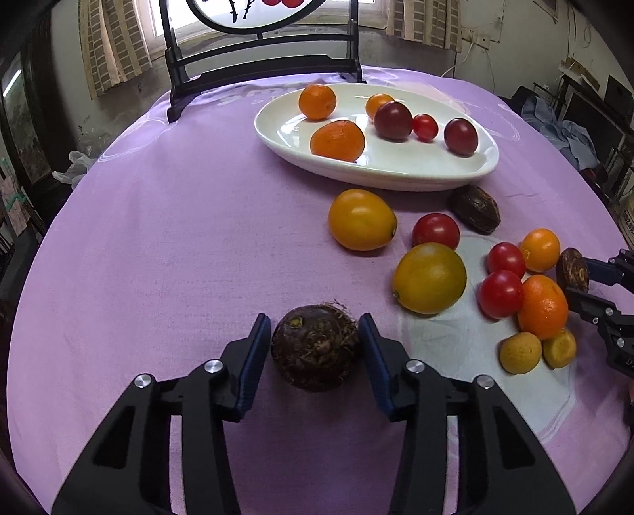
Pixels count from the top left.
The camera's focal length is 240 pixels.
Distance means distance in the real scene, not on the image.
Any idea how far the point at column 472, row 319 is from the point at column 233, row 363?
About 131 mm
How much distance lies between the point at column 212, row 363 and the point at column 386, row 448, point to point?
About 88 mm
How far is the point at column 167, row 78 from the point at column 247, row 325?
About 1199 mm
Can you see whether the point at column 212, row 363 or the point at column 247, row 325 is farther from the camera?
The point at column 247, row 325
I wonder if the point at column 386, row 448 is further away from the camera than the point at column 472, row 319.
Nope
